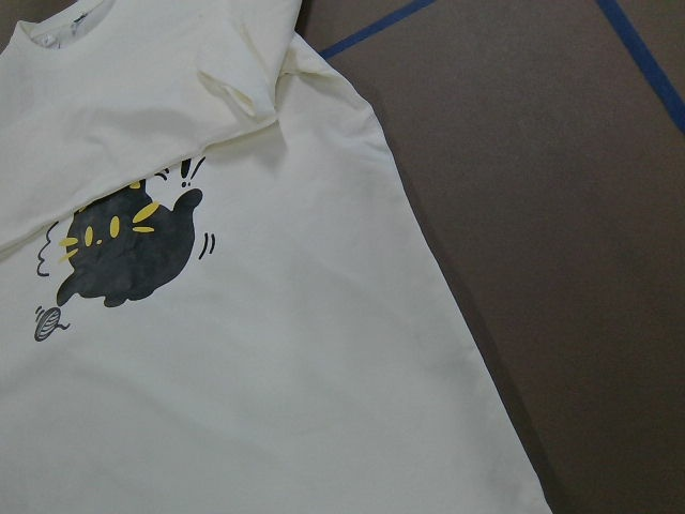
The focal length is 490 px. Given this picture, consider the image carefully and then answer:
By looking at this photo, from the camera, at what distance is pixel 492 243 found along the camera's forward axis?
0.994 ft

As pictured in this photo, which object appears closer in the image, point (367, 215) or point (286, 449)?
point (286, 449)

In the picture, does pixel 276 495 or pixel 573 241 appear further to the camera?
pixel 276 495

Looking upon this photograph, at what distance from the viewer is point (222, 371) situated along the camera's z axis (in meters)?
0.35

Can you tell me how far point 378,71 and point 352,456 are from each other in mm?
271

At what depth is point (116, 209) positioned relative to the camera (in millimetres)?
434

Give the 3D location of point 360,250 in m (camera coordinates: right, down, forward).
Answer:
(0.011, -0.004, 0.334)

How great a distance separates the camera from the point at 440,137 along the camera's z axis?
337 millimetres

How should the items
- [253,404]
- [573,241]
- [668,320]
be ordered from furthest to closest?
[253,404] → [573,241] → [668,320]

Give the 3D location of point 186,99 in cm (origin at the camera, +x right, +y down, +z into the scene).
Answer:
(-14.0, -13.9, 44.1)

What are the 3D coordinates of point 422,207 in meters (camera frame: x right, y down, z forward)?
(0.052, -0.032, 0.328)

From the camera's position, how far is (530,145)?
0.31 m

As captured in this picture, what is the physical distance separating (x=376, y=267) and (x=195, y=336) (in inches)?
5.69

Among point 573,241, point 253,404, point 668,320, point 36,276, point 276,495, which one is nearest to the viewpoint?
point 668,320

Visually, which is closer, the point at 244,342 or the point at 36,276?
the point at 244,342

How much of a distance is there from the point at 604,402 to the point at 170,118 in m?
0.40

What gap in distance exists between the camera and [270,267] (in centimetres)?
35.5

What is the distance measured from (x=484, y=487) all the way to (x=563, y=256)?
136 mm

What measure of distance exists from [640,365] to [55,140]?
533 mm

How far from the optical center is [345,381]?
12.25 inches

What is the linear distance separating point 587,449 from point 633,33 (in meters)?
0.25

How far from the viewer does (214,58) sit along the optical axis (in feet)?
1.44

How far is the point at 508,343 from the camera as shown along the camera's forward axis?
284mm
